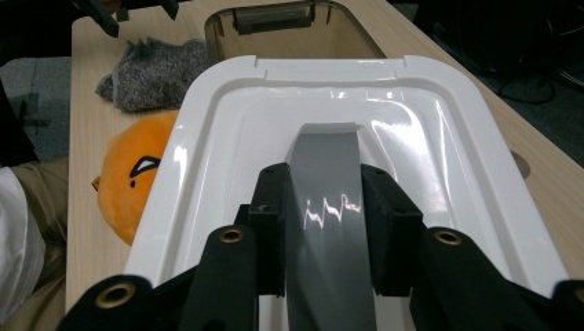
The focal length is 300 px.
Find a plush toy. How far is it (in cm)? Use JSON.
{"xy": [137, 146], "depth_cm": 24.6}
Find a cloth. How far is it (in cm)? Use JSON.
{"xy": [157, 71], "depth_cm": 39.6}
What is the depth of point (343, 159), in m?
0.096
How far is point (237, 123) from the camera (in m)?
0.170
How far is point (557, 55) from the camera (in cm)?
155.9
